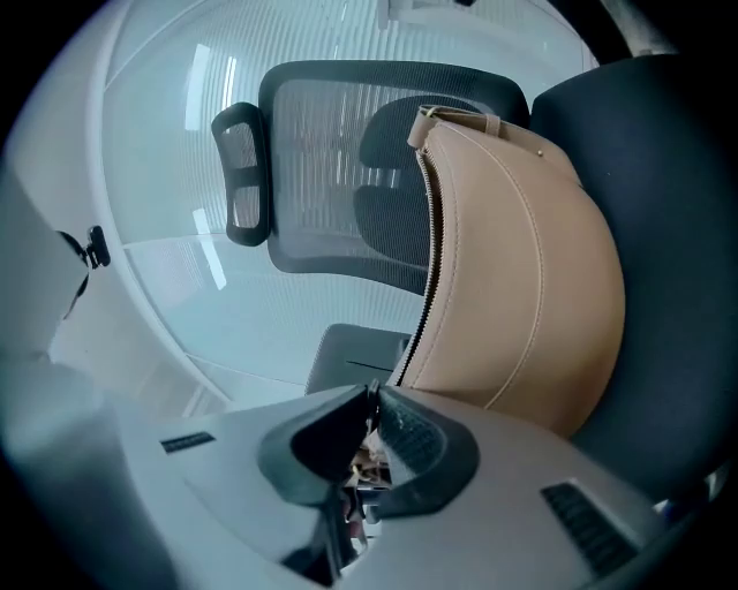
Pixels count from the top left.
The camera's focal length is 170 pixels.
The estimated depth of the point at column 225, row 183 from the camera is 369 mm.
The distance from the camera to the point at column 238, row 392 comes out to 1554 mm.
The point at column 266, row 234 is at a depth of 418 mm.
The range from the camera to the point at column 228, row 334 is 913 mm.
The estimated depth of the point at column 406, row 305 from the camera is 709 mm.
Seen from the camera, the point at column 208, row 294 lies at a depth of 731 mm.
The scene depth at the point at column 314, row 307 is 738 mm.
